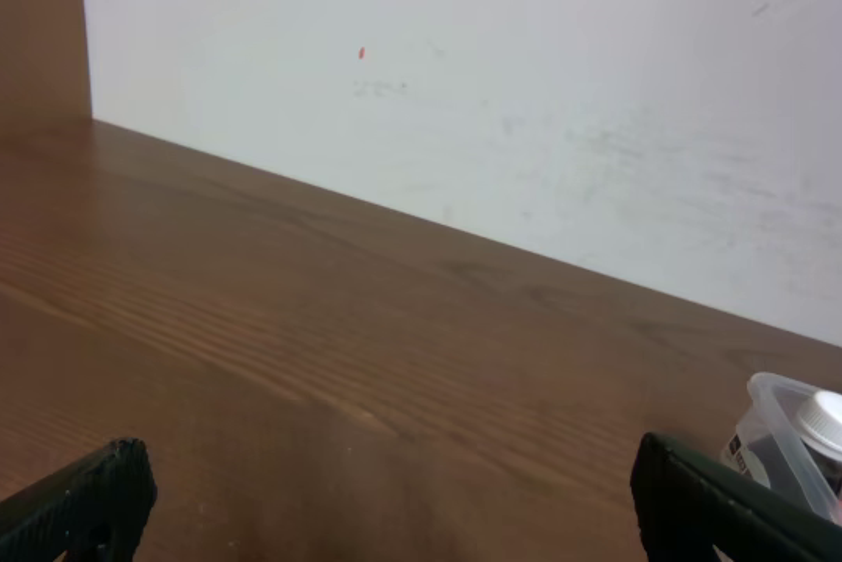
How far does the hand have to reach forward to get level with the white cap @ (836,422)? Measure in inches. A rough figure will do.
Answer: 5 in
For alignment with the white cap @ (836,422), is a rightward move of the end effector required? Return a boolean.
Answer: true
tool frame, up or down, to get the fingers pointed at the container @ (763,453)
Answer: down
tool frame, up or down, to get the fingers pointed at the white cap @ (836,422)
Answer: down
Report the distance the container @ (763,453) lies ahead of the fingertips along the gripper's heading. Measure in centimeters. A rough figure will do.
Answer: 13 cm
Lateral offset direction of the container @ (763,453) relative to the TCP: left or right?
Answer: right
